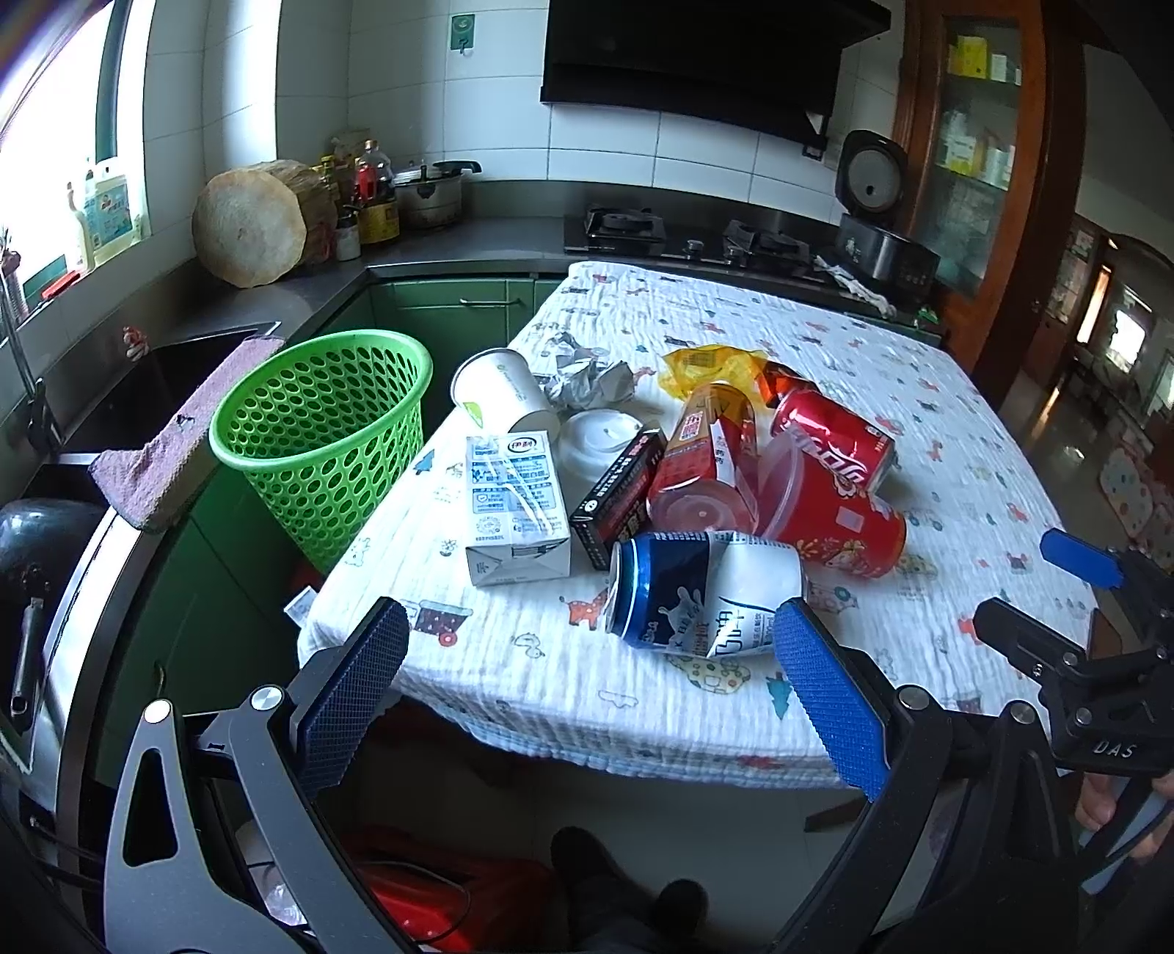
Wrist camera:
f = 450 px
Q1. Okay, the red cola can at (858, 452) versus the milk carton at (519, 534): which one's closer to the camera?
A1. The milk carton

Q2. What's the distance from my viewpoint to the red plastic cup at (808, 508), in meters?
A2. 0.262 meters

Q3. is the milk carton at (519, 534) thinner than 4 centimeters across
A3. No

